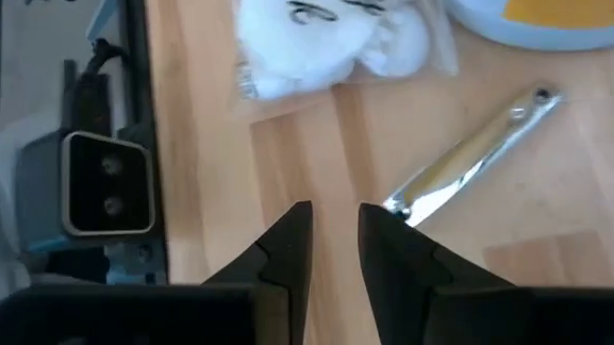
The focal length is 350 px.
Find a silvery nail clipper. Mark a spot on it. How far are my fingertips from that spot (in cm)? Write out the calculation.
Where the fingertips would meet: pixel (335, 213), depth ≈ 10.9 cm
Silvery nail clipper: pixel (473, 159), depth ≈ 13.4 cm
Forward = object depth - fingertip depth = 13.4 - 10.9 = 2.5 cm
Right of the fingertips ≈ 5.6 cm
Down from the fingertips ≈ -1.7 cm
Total distance = √(forward² + right² + down²) = √(2.5² + 5.6² + (-1.7)²) = 6.4 cm
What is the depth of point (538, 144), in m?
0.130
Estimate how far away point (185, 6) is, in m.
0.196
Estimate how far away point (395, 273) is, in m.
0.074
